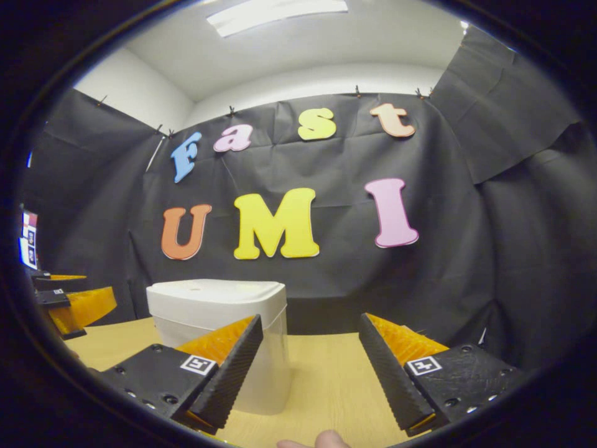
The camera's distance to the surface at 200,101 comes out to 1771 mm.
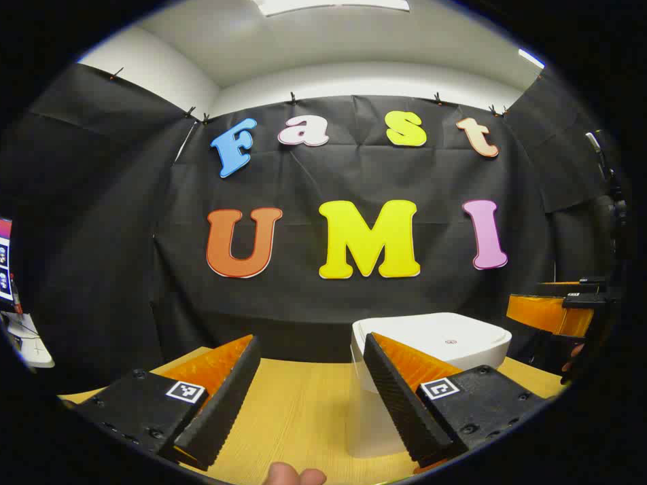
The camera's distance to the surface at 477,277 comes out to 613 mm.
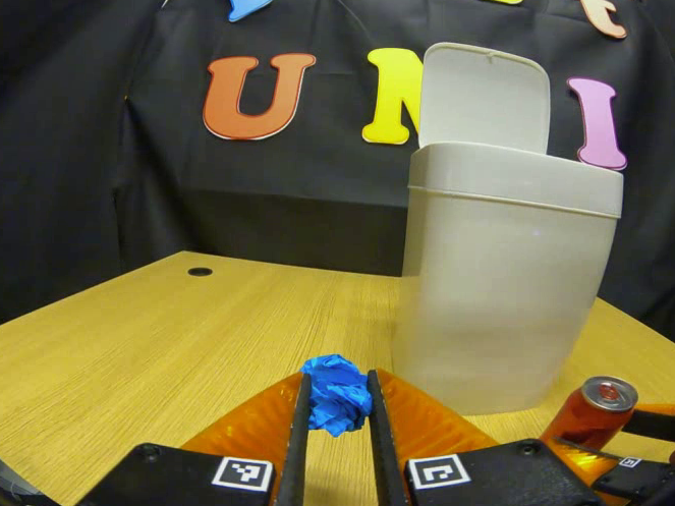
The camera's distance to the blue crumpled paper @ 336,390 comes out to 132 mm.
